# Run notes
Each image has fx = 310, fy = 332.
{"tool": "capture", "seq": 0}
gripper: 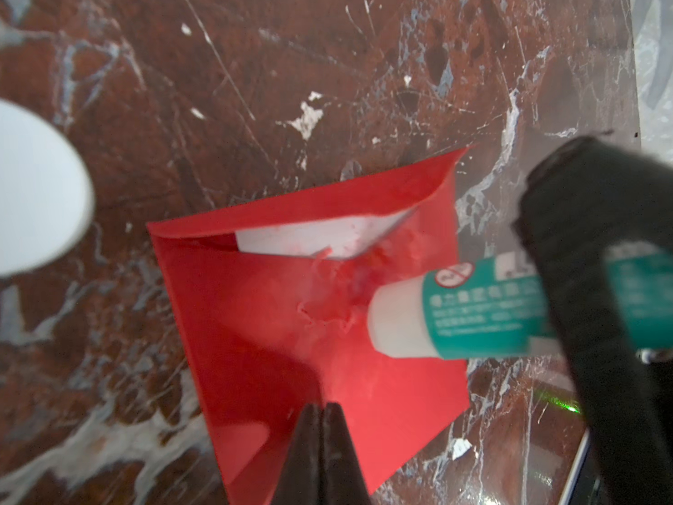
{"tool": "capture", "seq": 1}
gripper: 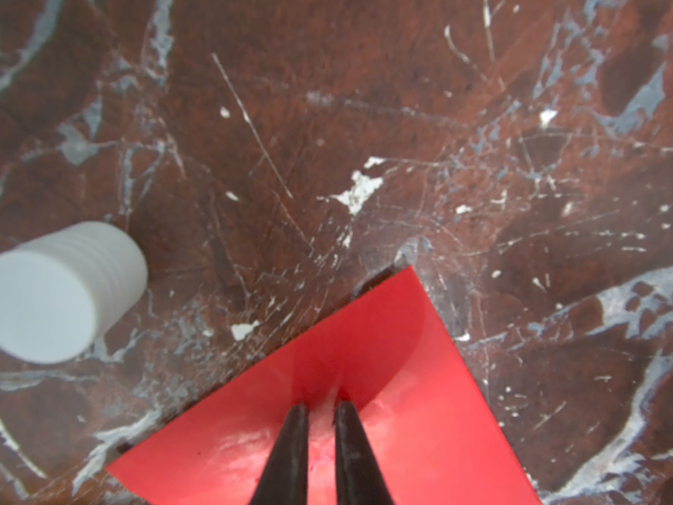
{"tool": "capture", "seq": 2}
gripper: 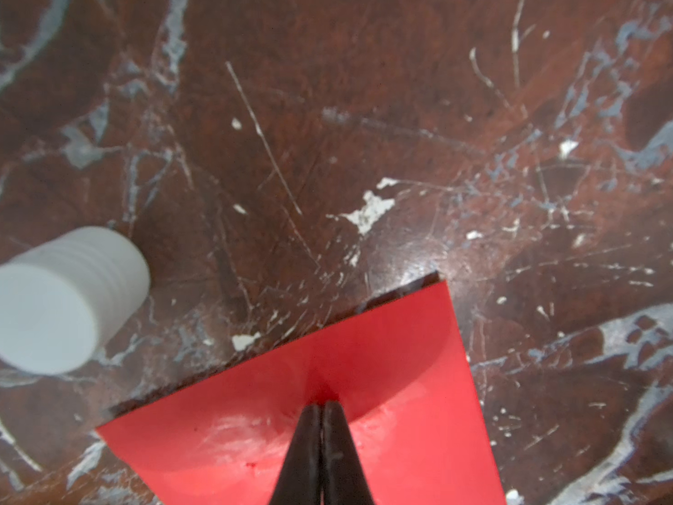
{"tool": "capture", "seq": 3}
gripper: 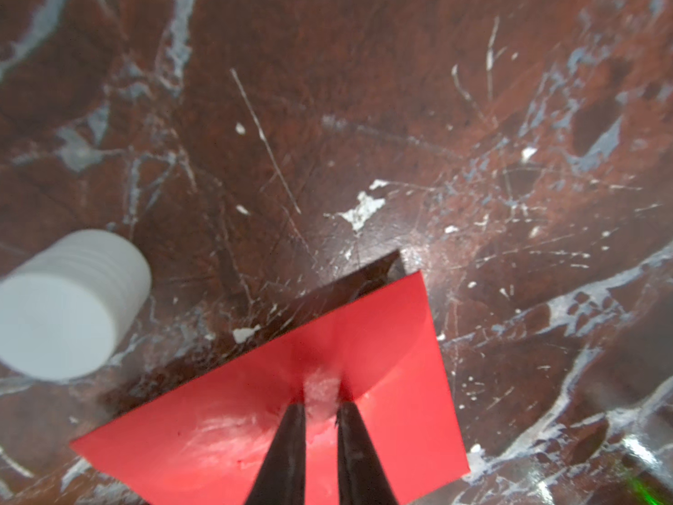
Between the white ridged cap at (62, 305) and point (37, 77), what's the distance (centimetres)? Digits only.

4.5

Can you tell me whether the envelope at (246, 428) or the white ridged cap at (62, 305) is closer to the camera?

white ridged cap

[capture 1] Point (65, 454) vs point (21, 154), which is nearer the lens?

point (21, 154)

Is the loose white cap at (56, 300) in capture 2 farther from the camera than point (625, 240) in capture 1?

no

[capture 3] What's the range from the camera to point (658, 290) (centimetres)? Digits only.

13.0

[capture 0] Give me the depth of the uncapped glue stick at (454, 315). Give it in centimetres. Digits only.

7.6

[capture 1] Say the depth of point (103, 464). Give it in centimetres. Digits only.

9.6

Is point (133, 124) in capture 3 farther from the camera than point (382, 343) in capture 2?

no

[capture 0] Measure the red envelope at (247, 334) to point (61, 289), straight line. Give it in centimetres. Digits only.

4.2

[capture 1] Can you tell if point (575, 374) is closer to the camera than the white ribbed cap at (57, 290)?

no

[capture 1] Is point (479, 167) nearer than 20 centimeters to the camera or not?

yes

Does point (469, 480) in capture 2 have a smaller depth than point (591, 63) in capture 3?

no

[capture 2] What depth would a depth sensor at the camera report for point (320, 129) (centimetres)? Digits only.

7.2

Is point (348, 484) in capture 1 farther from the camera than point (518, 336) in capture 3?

no

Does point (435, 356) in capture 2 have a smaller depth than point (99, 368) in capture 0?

no

